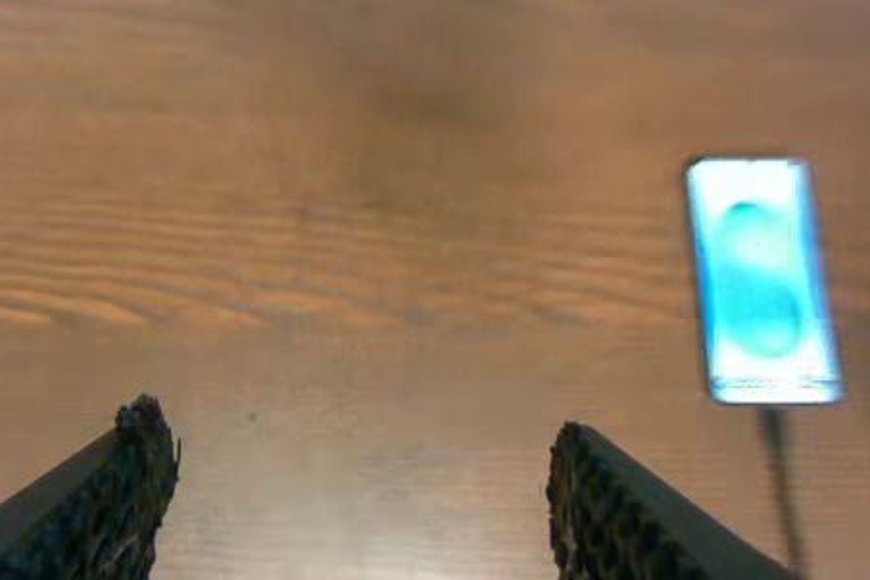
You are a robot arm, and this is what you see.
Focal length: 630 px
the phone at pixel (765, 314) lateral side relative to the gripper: Right.
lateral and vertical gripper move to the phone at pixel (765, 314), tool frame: 25.4 centimetres to the right, 14.4 centimetres down.
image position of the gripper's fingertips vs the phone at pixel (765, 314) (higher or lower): Lower.
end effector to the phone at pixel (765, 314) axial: 25.8 centimetres.
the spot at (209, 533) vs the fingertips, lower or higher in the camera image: Lower.
